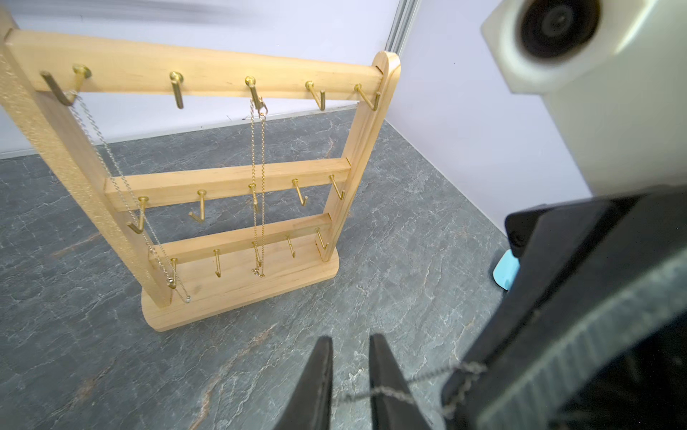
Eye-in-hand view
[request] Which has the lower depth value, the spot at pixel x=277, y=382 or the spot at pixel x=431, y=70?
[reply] Checking the spot at pixel x=277, y=382 against the spot at pixel x=431, y=70, the one with less depth is the spot at pixel x=277, y=382.
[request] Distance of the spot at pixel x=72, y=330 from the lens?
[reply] The scene depth at the spot at pixel x=72, y=330 is 10 inches.
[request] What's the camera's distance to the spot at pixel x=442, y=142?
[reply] The depth of the spot at pixel x=442, y=142 is 26 inches.
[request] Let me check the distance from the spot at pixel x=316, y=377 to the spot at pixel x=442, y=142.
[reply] The segment joining the spot at pixel x=316, y=377 and the spot at pixel x=442, y=142 has a length of 27 inches.
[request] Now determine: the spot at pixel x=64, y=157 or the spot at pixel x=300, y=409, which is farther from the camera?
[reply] Of the spot at pixel x=64, y=157 and the spot at pixel x=300, y=409, the one sitting further away is the spot at pixel x=64, y=157.
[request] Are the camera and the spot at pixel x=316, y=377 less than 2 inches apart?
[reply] no
